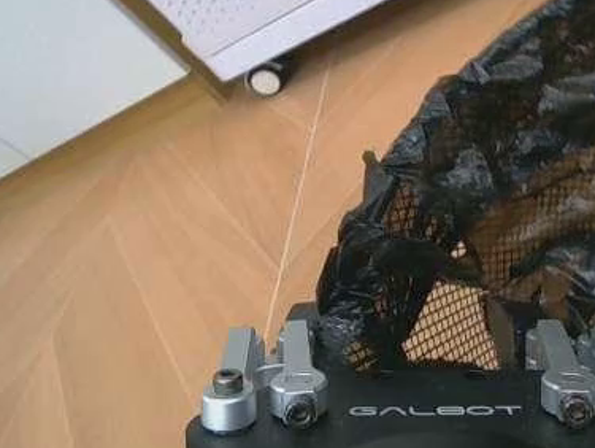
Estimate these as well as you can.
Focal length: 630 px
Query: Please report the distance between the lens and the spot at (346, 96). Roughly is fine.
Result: 75 cm.
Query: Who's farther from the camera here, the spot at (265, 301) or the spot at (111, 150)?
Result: The spot at (111, 150).
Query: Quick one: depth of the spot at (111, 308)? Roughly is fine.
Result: 82 cm.
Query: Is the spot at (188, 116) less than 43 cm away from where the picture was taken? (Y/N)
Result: N.
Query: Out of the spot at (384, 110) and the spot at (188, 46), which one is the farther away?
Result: The spot at (188, 46).
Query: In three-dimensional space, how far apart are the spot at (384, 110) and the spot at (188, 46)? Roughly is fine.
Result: 30 cm.
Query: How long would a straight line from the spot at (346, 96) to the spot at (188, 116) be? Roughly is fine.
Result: 35 cm.
